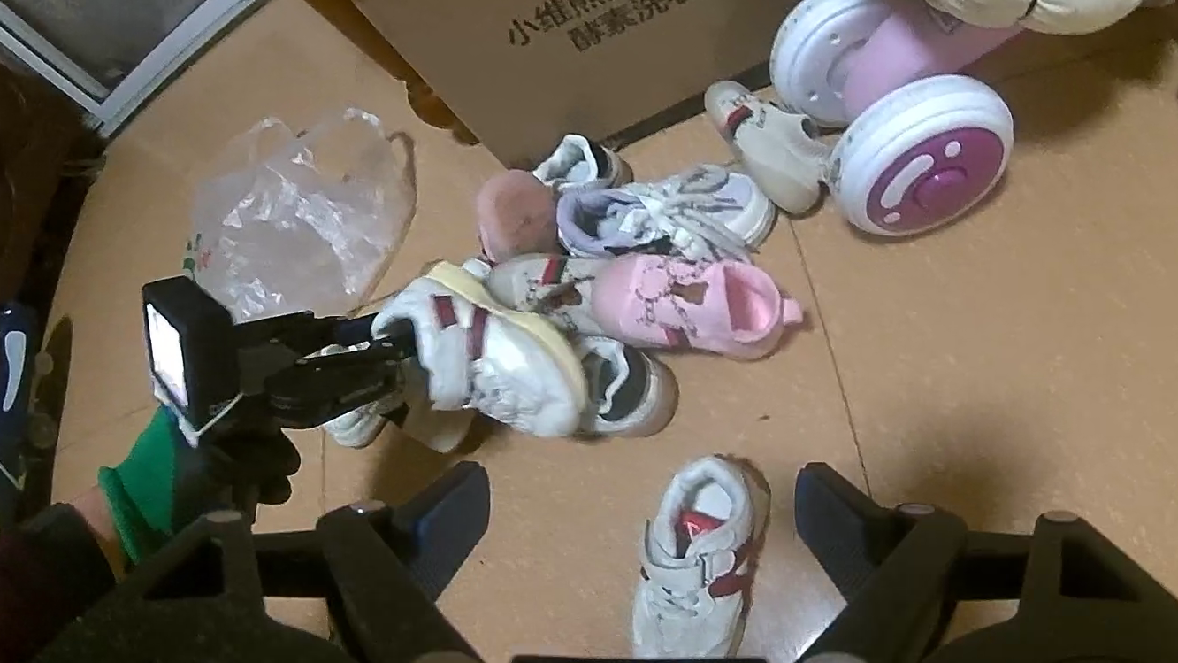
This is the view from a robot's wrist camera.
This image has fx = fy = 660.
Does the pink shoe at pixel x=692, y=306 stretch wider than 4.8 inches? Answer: no
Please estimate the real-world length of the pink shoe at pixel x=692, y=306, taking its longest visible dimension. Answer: 5.9 inches
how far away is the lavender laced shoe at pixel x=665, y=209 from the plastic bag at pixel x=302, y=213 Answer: 16.0 inches
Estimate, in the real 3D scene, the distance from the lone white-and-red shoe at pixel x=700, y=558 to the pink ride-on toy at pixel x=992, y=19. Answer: 13.8 inches
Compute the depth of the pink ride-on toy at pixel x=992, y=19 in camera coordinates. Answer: 11.2 inches
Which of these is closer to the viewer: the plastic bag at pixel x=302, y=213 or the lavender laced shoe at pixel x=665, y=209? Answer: the lavender laced shoe
